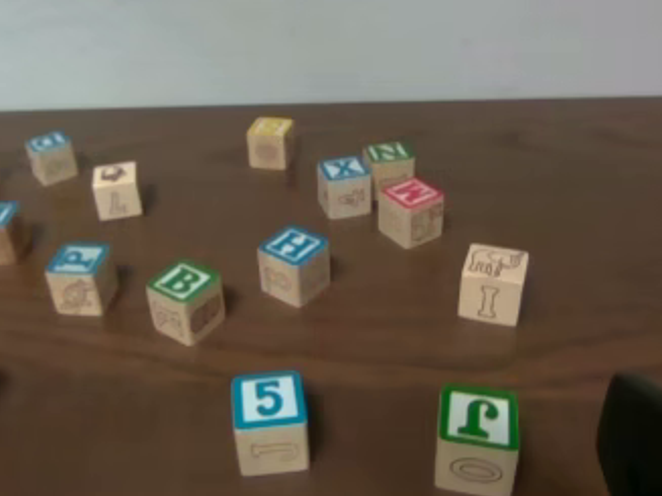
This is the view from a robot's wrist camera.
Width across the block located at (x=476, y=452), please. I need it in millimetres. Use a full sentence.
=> Side to side, the width of the block located at (x=476, y=452) is about 31 millimetres.
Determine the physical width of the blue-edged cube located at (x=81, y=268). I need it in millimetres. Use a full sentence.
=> A gripper closing on the blue-edged cube located at (x=81, y=268) needs an opening of about 39 millimetres.
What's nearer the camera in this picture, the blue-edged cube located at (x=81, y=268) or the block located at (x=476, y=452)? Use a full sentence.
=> Weighing the blue-edged cube located at (x=81, y=268) against the block located at (x=476, y=452) for camera distance, the nearer is the block.
